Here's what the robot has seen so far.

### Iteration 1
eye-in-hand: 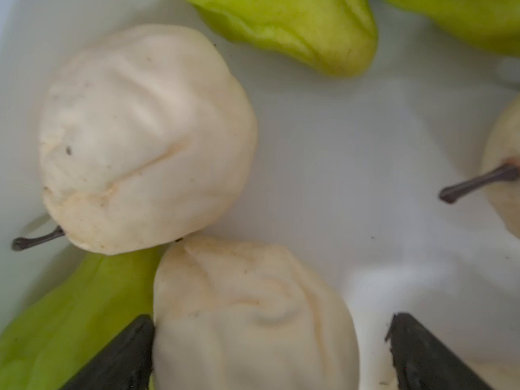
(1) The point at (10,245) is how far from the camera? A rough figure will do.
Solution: 109 millimetres.

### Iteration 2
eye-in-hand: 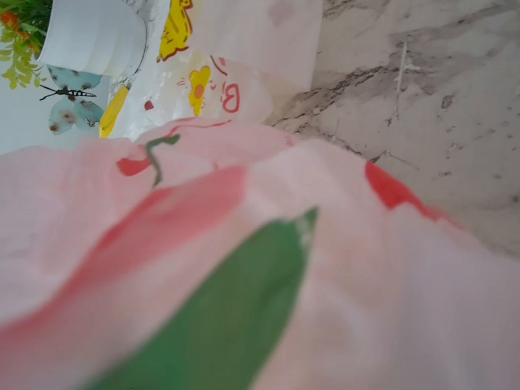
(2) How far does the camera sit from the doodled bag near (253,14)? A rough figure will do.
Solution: 154 millimetres.
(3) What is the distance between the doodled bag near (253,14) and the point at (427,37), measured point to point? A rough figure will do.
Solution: 103 millimetres.
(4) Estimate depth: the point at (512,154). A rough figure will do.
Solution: 128 millimetres.
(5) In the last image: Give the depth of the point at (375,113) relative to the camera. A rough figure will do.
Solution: 172 millimetres.

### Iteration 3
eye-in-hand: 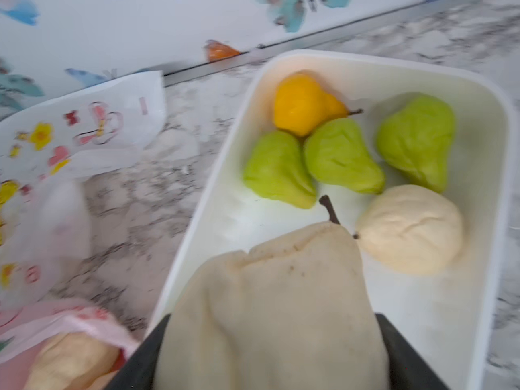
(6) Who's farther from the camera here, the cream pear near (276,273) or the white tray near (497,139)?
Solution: The white tray.
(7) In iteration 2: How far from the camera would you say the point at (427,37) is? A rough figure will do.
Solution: 152 millimetres.
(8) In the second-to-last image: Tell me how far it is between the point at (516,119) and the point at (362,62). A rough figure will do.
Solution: 91 millimetres.

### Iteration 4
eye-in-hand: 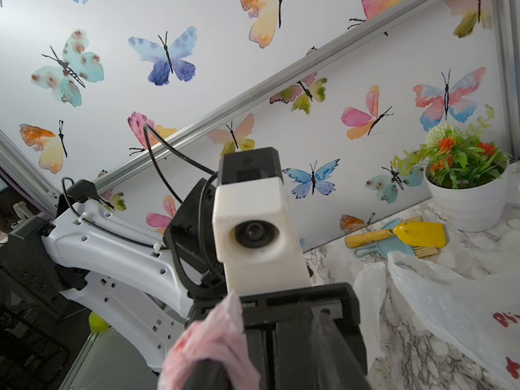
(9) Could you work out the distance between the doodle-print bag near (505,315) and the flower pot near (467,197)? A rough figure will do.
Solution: 183 millimetres.
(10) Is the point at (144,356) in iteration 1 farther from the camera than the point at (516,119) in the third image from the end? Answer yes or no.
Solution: No.
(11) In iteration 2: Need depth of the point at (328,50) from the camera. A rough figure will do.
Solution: 196 millimetres.
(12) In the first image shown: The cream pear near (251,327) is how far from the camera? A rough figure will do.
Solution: 81 millimetres.
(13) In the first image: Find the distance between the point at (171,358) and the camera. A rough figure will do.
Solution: 81 millimetres.
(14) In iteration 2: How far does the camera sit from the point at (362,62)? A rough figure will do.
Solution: 178 millimetres.
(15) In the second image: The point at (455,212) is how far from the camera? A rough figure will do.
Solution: 143 millimetres.
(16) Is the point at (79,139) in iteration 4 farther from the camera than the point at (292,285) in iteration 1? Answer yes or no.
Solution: Yes.
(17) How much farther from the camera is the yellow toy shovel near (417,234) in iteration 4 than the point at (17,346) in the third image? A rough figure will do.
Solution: 315 millimetres.
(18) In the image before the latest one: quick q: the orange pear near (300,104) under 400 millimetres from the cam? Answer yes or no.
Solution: Yes.
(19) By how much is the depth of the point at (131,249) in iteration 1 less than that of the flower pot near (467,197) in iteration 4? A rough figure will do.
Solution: 359 millimetres.
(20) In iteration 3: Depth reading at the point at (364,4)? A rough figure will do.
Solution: 356 millimetres.
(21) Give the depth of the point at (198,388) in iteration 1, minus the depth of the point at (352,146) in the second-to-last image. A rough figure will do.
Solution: -174 millimetres.
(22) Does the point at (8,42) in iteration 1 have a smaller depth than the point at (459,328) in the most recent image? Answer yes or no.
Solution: Yes.
